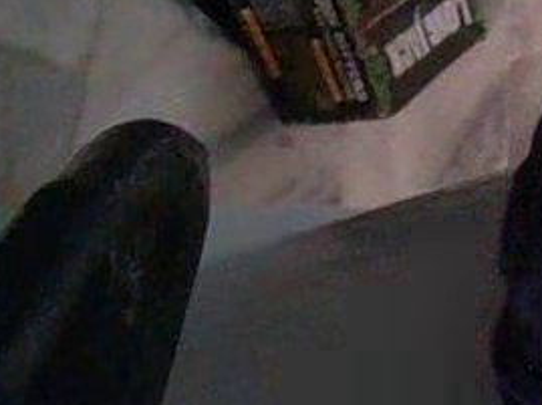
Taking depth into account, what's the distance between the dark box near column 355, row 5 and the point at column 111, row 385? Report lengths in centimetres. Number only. 76.5
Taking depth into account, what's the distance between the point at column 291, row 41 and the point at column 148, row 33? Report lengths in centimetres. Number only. 14.5
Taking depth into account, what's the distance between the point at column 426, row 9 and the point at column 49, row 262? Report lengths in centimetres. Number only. 86.3
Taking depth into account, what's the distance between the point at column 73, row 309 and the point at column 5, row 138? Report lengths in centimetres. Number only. 71.8
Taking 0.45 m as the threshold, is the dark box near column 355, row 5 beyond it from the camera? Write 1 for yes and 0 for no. 1
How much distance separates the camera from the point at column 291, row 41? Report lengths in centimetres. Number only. 86.2
